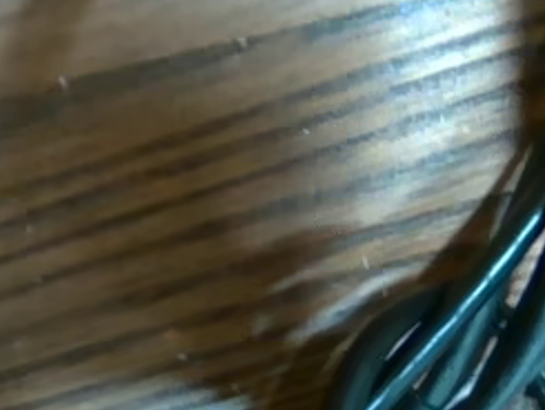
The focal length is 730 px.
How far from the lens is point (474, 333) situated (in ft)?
0.344

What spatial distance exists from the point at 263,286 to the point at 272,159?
0.019 m

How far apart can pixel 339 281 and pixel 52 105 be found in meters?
0.046

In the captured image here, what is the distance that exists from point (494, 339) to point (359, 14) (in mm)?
52

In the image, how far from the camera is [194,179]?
10.1 centimetres

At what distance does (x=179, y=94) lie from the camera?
0.321 ft

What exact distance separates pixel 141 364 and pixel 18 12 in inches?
2.00

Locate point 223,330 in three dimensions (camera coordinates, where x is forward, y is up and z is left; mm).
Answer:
(106, -19, 7)

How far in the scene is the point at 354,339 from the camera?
106 mm

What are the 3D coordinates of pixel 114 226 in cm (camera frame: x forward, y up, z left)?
(10.1, -0.3, 2.2)

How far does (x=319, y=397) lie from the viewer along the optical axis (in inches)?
4.31

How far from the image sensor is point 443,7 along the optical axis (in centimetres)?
9.7

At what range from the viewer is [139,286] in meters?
0.104

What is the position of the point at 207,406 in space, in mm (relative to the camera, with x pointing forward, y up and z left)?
(109, -31, 10)

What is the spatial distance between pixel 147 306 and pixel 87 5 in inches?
1.63

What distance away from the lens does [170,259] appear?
0.103 meters

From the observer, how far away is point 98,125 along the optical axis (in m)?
0.098
